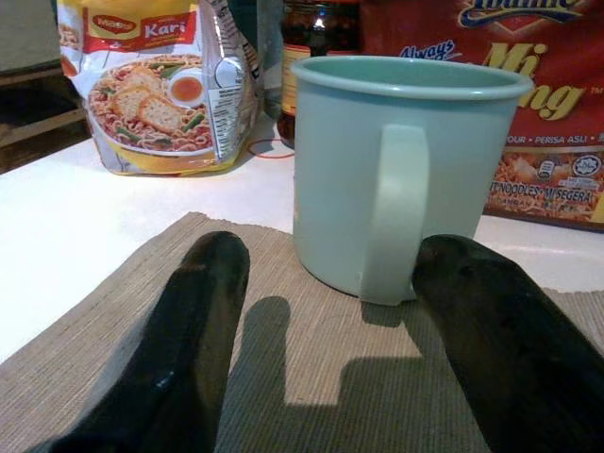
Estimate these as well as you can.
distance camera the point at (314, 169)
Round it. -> Close to 13 cm.
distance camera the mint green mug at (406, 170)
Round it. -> Close to 10 cm.
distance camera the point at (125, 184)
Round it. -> Close to 23 cm.
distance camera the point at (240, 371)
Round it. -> Close to 12 cm.
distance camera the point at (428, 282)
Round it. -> Close to 10 cm.
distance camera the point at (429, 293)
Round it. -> Close to 10 cm.
